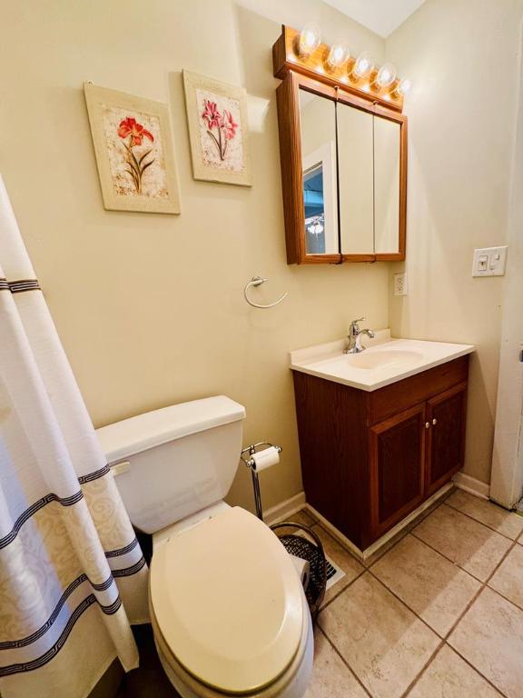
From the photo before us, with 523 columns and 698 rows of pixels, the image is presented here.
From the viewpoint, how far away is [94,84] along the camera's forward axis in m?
0.82

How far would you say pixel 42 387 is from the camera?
1.82ft

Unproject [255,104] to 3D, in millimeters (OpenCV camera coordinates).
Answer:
(-23, -964, 1078)

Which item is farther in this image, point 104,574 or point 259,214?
point 259,214

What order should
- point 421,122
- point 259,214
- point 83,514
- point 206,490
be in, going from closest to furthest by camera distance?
point 83,514, point 206,490, point 259,214, point 421,122

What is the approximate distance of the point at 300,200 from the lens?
3.73 feet

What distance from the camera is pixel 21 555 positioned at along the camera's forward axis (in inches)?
22.0

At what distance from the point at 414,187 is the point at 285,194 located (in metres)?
0.77

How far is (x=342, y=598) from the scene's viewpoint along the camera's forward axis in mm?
1026

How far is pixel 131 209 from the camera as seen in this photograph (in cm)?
90

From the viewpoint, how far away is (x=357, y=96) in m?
1.24

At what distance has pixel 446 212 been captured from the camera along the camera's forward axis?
1331mm

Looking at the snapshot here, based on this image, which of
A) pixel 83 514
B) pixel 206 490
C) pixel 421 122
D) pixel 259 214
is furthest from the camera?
pixel 421 122

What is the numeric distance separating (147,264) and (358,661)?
1.45 meters

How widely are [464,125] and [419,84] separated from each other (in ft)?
1.11

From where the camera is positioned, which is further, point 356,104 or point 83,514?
point 356,104

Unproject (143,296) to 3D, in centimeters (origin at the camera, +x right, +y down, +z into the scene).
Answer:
(-41, -18, 96)

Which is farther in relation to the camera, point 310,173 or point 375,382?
point 310,173

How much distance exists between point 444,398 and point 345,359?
48cm

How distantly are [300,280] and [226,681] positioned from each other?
4.07 ft

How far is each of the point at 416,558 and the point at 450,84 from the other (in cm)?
207

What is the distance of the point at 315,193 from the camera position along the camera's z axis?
121cm

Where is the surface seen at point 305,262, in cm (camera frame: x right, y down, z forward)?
(19, -37, 118)
